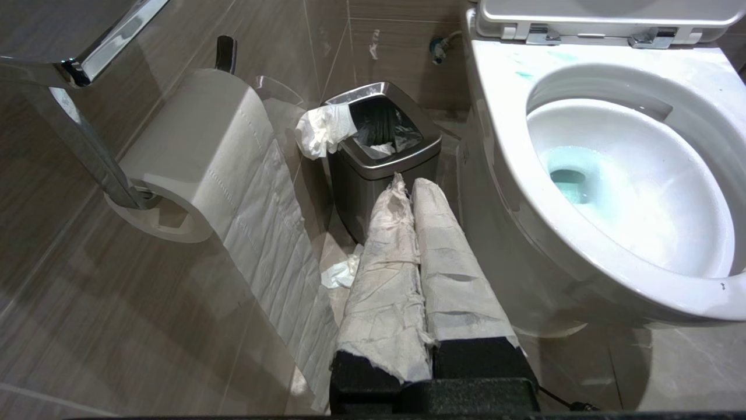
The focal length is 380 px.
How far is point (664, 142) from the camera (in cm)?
60.0
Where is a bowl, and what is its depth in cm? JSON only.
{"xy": [612, 175], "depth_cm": 65.5}
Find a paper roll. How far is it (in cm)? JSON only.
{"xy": [192, 157], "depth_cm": 21.8}
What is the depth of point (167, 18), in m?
0.299
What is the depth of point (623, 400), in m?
0.661
